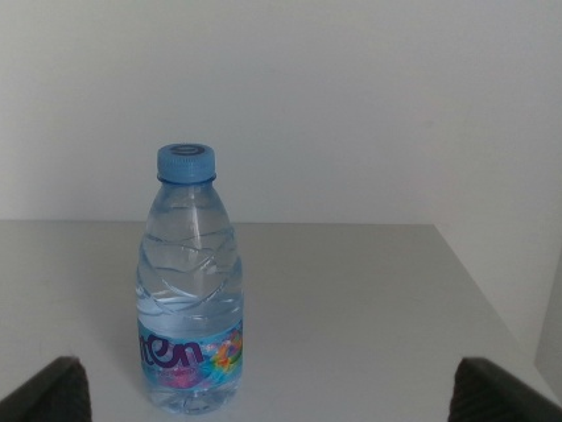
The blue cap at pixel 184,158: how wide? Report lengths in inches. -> 1.2 inches
